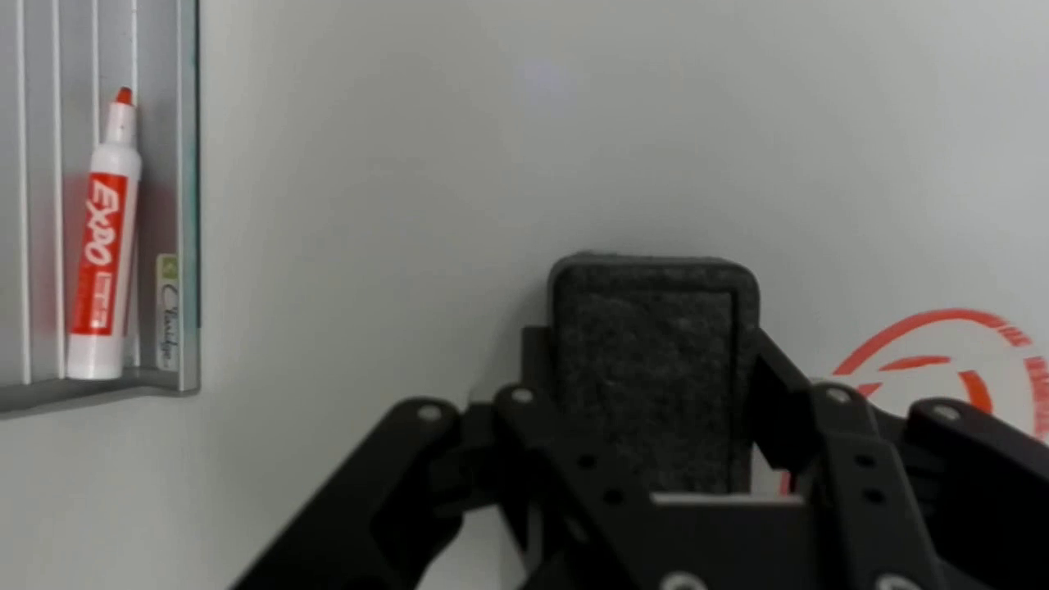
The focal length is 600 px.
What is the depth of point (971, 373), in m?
0.187
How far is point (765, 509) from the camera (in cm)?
9.4
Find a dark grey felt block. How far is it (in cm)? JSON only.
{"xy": [653, 316], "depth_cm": 14.6}
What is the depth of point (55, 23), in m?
0.227
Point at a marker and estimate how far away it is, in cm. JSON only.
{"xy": [93, 361], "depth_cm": 23.3}
